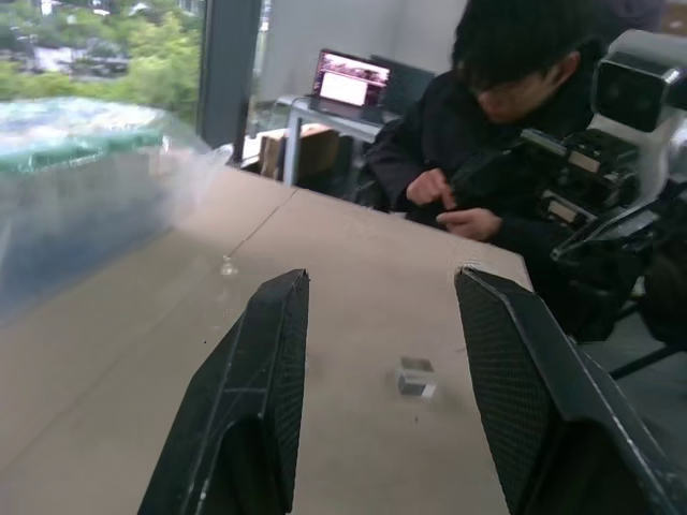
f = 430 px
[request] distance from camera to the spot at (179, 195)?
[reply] ~19.7 in
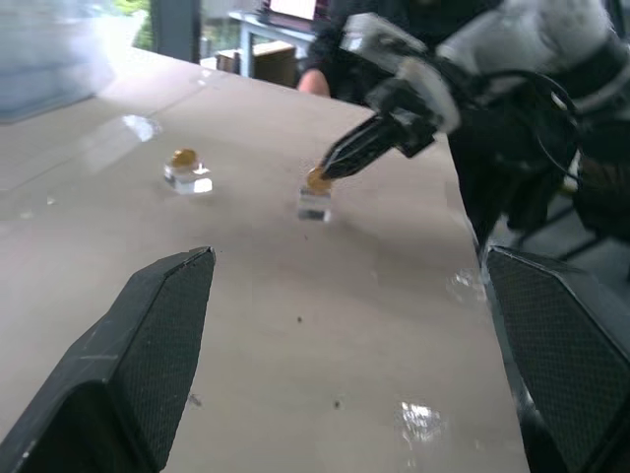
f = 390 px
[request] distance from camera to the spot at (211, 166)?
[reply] ~15.3 in
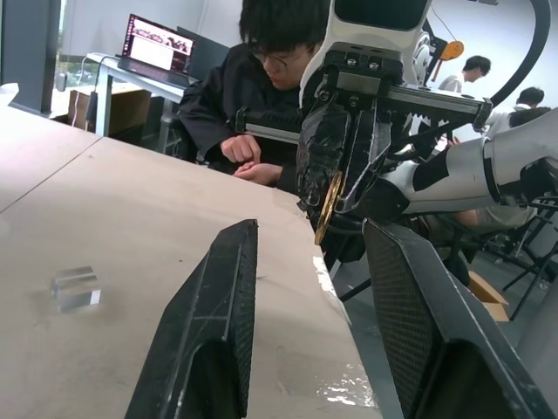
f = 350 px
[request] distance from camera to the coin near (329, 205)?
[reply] ~4.0 in
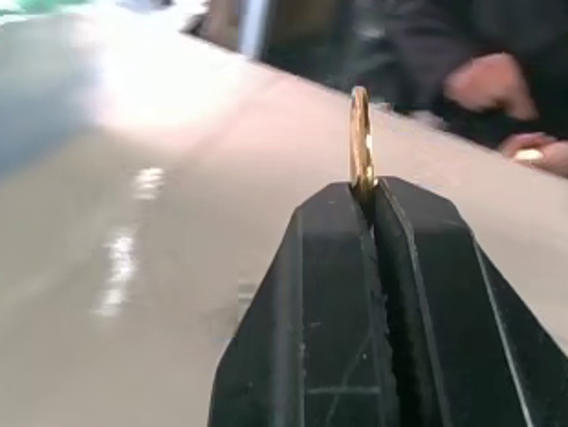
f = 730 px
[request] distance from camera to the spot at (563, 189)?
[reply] ~28.3 in
